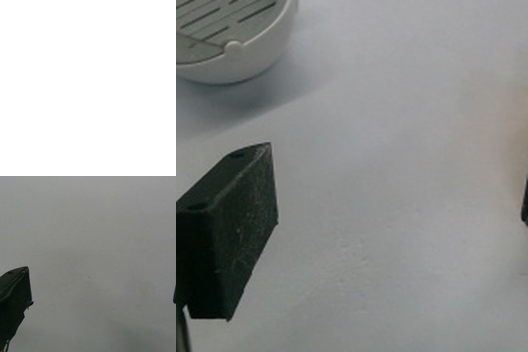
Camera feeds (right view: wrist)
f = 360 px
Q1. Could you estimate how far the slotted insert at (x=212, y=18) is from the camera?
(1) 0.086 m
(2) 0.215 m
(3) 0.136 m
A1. 2

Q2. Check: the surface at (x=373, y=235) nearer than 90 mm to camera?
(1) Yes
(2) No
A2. 2

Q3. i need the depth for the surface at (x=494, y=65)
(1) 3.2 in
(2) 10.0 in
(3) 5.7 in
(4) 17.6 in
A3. 2

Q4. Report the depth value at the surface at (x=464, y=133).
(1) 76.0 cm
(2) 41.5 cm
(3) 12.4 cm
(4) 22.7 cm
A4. 4

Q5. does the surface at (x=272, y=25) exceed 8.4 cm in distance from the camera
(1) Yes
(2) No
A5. 1

